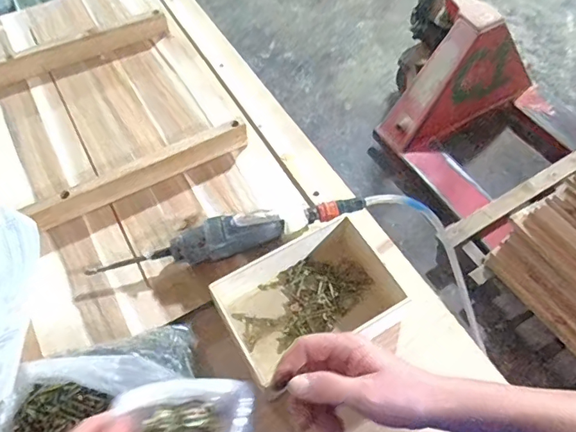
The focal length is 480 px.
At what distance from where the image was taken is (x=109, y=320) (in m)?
0.572

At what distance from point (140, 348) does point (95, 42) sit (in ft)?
1.857

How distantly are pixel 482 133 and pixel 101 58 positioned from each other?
4.597 ft

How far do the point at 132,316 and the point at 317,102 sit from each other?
59.58 inches

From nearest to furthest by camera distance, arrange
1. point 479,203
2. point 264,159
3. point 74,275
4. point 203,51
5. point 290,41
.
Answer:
point 74,275
point 264,159
point 203,51
point 479,203
point 290,41

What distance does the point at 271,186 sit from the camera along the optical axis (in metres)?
0.675

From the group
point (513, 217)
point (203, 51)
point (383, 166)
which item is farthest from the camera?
point (383, 166)

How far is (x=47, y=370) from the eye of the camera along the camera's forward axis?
0.443 metres

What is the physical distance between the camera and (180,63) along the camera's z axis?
32.14 inches

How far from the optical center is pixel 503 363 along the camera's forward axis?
133.1cm

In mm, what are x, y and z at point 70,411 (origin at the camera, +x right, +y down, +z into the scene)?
(-214, 193, 473)

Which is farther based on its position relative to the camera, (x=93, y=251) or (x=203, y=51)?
(x=203, y=51)

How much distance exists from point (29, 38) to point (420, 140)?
47.92 inches

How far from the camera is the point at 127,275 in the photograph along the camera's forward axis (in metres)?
0.604

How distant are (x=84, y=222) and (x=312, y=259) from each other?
1.024 feet

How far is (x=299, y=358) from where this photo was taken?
0.380m

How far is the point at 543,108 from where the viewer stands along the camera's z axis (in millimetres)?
1793

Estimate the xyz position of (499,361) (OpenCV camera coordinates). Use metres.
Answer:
(0.587, 0.405, 1.336)

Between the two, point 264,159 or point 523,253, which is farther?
point 523,253

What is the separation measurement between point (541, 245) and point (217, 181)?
2.940ft

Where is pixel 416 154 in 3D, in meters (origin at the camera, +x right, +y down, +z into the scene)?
(0.449, -0.214, 1.680)

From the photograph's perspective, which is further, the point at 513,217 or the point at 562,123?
the point at 562,123

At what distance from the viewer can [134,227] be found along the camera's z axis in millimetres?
645
